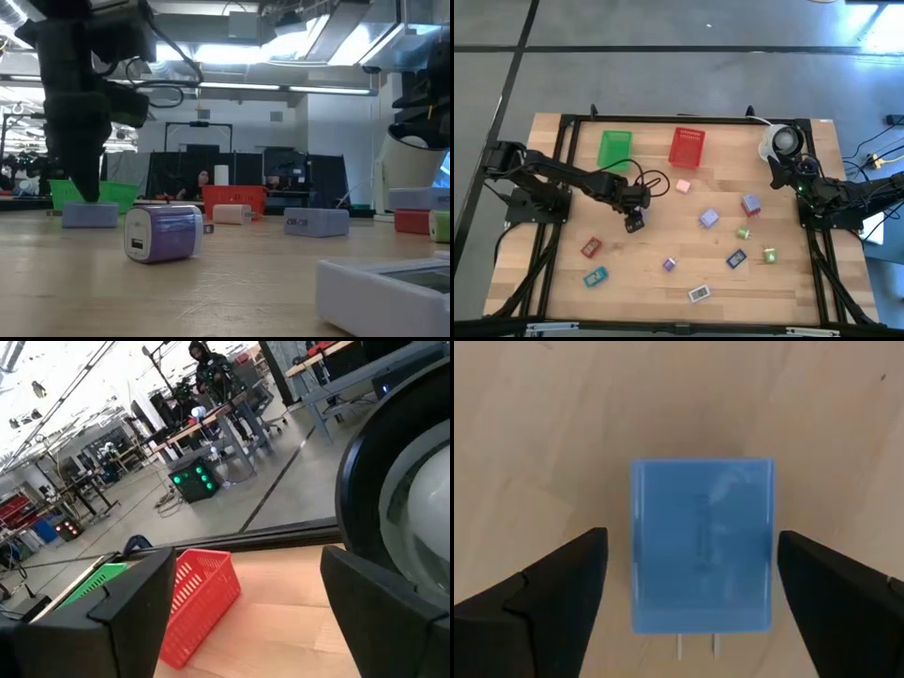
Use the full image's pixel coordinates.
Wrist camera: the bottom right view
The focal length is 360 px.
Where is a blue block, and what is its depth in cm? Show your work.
Location: (704, 545)
Edges: (702, 458), (702, 633)
Apparent span = 633 - 458 = 175 px
Actual span ~ 5.3 cm
Distance from the camera = focal length * actual span / apparent span = 360 * 5.3 / 175 = 10.9 cm
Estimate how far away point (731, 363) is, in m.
0.130
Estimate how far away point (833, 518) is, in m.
0.137
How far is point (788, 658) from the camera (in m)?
0.142
